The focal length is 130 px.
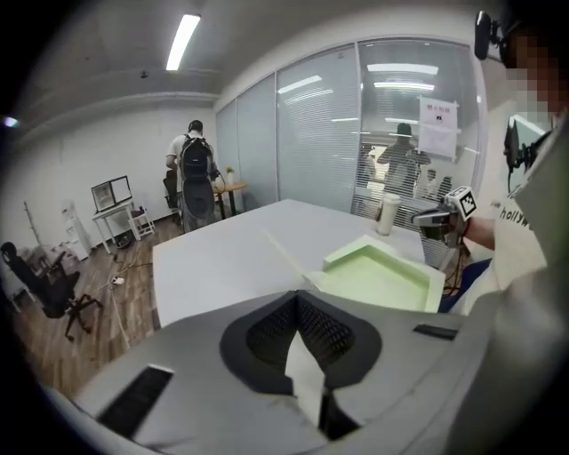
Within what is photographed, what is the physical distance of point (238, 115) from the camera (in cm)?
193.5

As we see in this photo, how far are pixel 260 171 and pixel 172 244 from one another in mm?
1759

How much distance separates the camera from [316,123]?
1.21m

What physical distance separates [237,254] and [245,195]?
2.19 m

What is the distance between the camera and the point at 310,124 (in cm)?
126.5

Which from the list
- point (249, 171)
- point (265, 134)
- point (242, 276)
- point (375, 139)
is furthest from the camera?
point (249, 171)

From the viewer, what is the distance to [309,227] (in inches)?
27.33

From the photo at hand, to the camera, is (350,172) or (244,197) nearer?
(350,172)

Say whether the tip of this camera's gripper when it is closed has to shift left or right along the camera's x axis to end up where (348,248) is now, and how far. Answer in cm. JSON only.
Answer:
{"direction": "right", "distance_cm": 19.1}

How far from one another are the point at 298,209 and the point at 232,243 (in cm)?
53.0

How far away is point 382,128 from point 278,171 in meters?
1.32

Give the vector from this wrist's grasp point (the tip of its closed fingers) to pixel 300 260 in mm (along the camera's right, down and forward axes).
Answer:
(28, 78, 373)

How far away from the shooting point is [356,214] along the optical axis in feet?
4.22

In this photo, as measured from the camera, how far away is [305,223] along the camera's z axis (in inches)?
29.24

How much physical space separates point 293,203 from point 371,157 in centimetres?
83.7

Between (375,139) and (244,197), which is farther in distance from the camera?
(244,197)

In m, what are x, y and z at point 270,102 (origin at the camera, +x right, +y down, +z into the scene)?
(-0.282, -1.694, 1.453)

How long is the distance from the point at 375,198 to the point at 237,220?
1.20 meters

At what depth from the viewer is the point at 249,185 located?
230.5 cm

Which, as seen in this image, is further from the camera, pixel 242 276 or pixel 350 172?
pixel 350 172

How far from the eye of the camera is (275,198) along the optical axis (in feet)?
6.52

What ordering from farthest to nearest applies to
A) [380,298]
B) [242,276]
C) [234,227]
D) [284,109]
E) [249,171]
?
[249,171] → [284,109] → [234,227] → [242,276] → [380,298]

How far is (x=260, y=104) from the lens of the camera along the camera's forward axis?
5.155 ft

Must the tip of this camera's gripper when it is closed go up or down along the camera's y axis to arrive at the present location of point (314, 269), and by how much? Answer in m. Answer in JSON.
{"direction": "down", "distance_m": 0.098}

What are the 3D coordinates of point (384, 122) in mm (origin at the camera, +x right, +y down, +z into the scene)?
(804, -891, 842)

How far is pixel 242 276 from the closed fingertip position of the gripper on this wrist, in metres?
0.37

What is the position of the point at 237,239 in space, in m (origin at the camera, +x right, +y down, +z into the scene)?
(-0.249, 0.067, 0.598)
